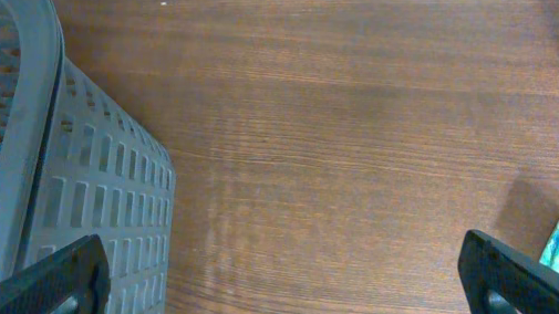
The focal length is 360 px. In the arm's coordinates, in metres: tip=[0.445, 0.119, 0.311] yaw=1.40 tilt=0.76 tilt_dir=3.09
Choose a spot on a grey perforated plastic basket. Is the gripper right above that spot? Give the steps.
Grey perforated plastic basket: at (96, 180)
Spot straight below the gripper: (317, 241)
Error right in the picture ≈ -0.144 m
Error up in the picture ≈ 0.038 m
Picture right, in the arm's axes = (cos(yaw), sin(yaw)) = (cos(1.40), sin(1.40)) = (0.170, 0.985)
Picture up, in the arm's axes = (-sin(yaw), cos(yaw)) = (-0.985, 0.170)
Move = error right × picture right + error up × picture up = -0.144 × (0.170, 0.985) + 0.038 × (-0.985, 0.170) = (-0.062, -0.135) m
Goal = tip + move = (0.445, 0.119) + (-0.062, -0.135) = (0.383, -0.016) m
Length of the move = √((-0.062)² + (-0.135)²) = 0.149 m
Lined up (within 0.02 m)? 0.149 ≥ 0.02, so no
